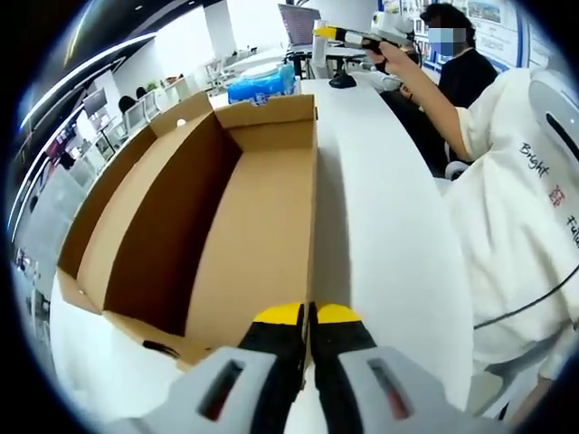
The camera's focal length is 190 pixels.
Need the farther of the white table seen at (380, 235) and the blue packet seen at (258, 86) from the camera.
the blue packet

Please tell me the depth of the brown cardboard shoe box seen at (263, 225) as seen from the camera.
20.9 cm

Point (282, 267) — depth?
17.9 cm

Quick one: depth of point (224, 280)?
17.3 cm

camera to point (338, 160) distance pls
26.7 cm

